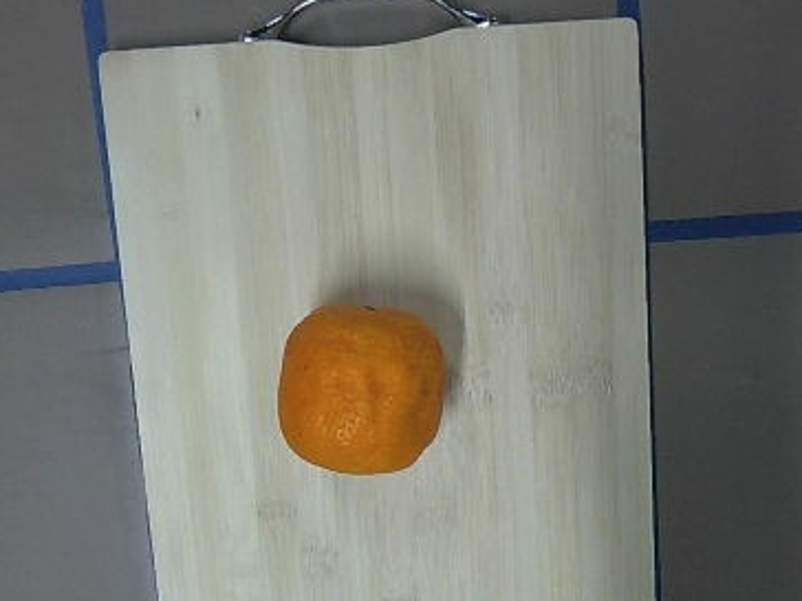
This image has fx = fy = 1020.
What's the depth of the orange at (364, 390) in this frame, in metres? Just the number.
0.411
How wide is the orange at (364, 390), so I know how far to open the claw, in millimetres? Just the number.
70
